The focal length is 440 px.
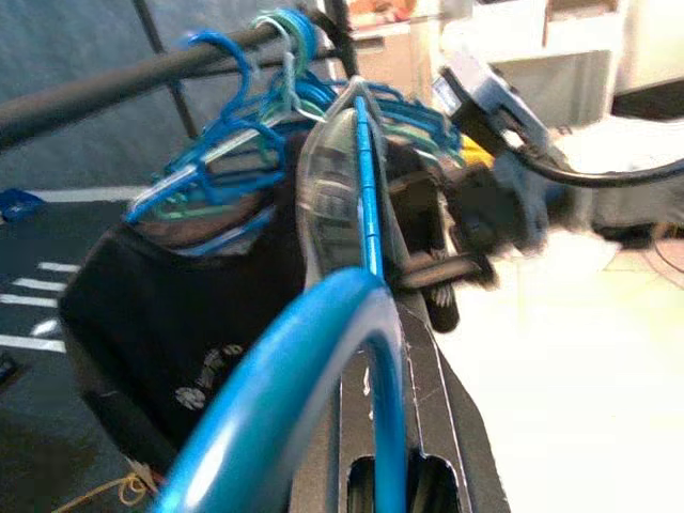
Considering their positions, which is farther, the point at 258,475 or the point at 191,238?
the point at 191,238

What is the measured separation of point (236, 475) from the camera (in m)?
0.064

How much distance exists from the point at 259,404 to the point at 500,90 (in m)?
0.206

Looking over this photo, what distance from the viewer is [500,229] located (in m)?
0.265

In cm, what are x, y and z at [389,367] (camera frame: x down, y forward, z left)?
(1.7, 6.5, -0.7)

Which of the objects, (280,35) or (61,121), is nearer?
(61,121)

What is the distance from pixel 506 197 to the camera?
0.844 feet

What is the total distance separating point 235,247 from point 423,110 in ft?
0.774

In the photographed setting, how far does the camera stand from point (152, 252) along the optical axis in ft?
1.167

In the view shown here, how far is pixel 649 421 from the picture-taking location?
2.941ft

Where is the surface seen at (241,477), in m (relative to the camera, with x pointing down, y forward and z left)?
(0.033, 0.064, 0.015)

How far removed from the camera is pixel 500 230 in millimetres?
265

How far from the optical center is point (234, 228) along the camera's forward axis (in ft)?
1.200

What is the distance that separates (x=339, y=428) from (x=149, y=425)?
0.405m

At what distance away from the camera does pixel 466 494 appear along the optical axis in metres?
0.061

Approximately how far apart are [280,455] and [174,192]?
1.047 ft

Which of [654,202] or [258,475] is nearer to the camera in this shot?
[258,475]

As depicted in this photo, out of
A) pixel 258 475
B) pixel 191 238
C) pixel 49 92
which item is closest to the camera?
pixel 258 475

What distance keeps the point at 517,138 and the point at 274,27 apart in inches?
9.94

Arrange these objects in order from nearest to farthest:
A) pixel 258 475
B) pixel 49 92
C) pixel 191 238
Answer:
pixel 258 475, pixel 49 92, pixel 191 238

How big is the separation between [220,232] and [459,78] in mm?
228

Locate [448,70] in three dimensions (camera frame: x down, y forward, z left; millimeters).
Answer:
(-100, 230, -56)

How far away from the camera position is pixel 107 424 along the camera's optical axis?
39.1 centimetres
